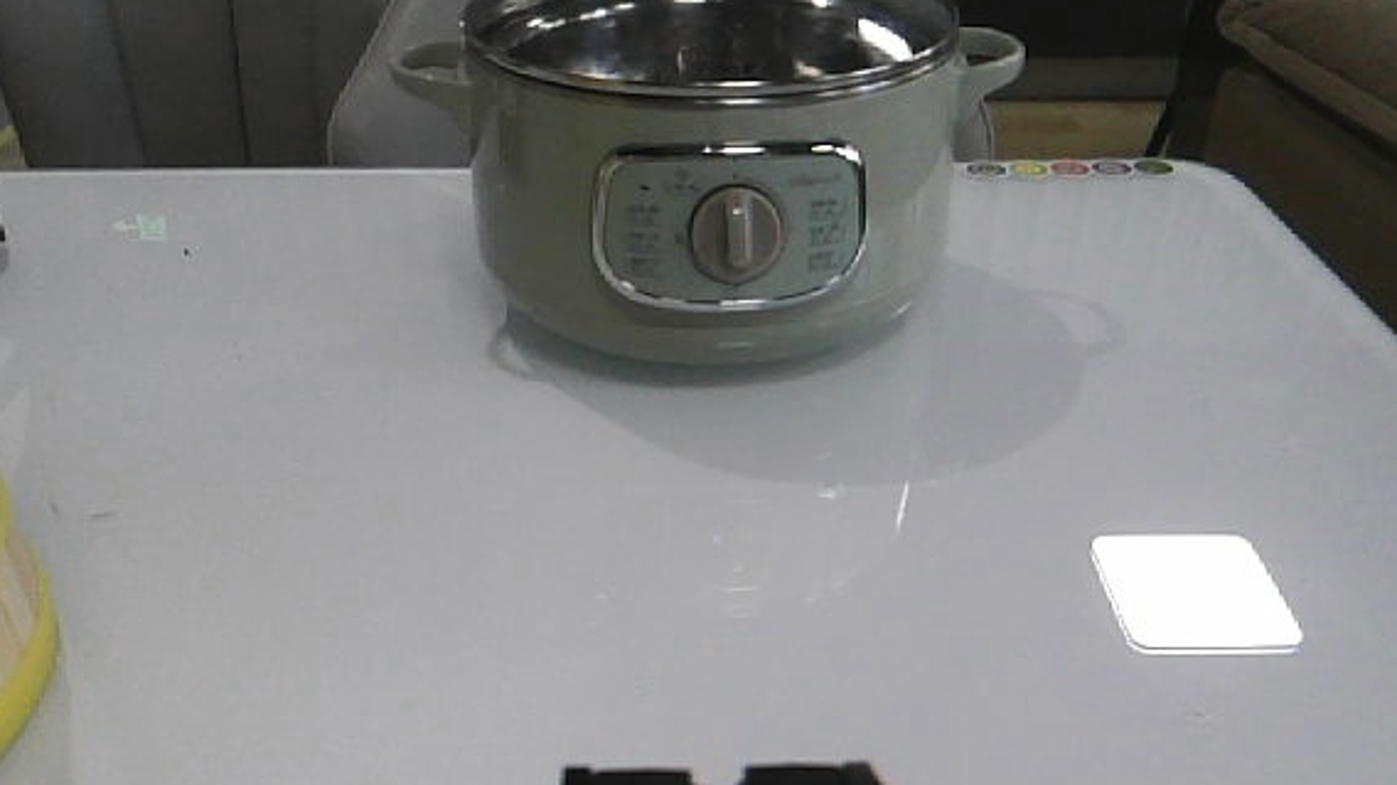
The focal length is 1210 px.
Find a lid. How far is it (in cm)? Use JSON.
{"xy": [726, 35], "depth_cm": 64.7}
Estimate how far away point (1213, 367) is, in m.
0.61
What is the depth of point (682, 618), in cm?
44.9
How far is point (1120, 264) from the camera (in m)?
0.70
